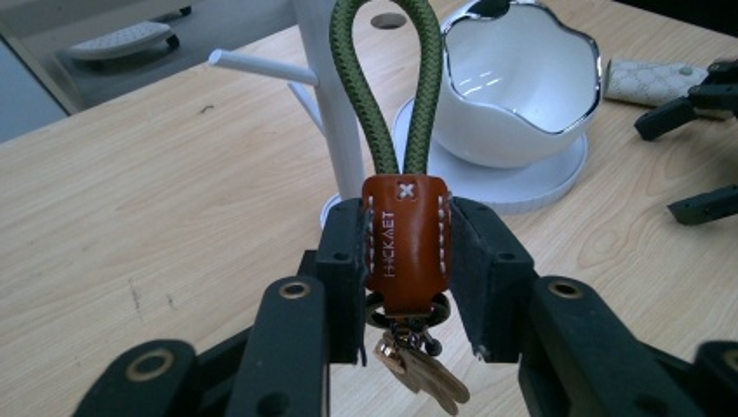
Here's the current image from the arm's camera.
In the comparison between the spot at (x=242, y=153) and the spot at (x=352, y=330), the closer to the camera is the spot at (x=352, y=330).
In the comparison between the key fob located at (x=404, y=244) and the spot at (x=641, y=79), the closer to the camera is the key fob located at (x=404, y=244).
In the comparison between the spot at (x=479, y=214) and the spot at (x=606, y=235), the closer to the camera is the spot at (x=479, y=214).
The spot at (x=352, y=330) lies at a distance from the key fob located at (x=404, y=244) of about 2.4 cm.
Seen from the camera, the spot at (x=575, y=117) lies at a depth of 28.0 cm.
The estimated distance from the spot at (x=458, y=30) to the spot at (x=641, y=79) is 20.4 cm.
